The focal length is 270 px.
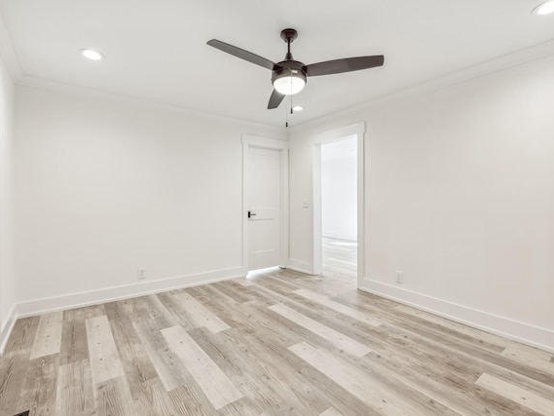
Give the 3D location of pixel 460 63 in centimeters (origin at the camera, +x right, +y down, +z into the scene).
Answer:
(176, -138, 263)

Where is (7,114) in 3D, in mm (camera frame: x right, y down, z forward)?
(-2548, -882, 2606)

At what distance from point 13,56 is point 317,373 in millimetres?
3712

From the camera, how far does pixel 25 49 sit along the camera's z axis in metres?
2.40

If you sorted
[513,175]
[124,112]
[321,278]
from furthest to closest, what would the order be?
1. [321,278]
2. [124,112]
3. [513,175]

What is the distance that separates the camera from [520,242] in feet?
8.18

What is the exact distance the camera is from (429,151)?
3.12m

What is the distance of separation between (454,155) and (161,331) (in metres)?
3.49

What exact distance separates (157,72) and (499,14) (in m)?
2.93

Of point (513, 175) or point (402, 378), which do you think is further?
point (513, 175)

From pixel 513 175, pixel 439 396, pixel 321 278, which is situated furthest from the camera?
pixel 321 278

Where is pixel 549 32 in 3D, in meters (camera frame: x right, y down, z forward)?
(2.14, -1.37, 2.15)

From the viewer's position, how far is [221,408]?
168 centimetres

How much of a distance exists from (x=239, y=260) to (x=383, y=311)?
7.64ft

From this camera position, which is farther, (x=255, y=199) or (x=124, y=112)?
(x=255, y=199)

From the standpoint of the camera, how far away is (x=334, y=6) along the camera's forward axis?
6.08ft

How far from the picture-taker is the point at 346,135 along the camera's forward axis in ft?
13.3

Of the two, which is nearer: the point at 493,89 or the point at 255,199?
the point at 493,89

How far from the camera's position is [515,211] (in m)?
2.52

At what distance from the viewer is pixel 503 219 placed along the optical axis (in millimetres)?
2585

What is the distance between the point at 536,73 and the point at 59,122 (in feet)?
15.7

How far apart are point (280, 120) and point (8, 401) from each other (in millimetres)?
4230

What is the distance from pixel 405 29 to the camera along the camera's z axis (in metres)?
2.12
